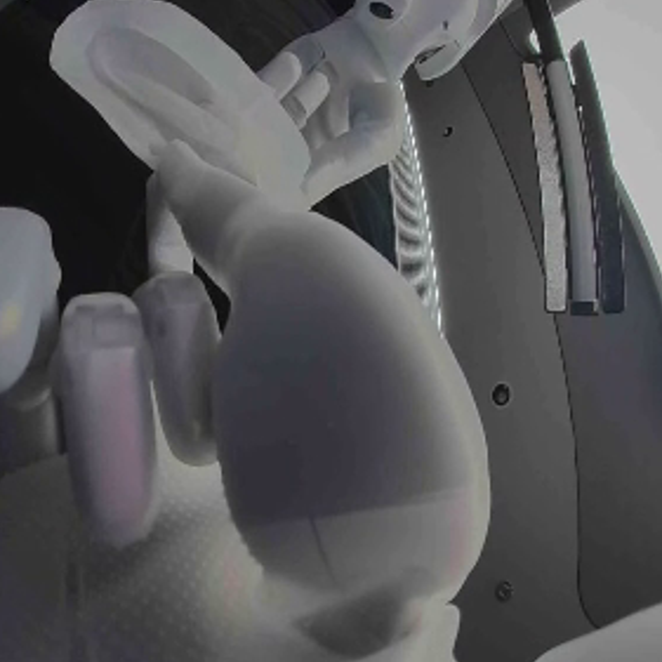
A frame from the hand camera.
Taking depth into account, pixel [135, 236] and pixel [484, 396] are 1.5 m apart.
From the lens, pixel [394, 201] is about 2.0 m away.
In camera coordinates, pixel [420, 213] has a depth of 1.9 m.
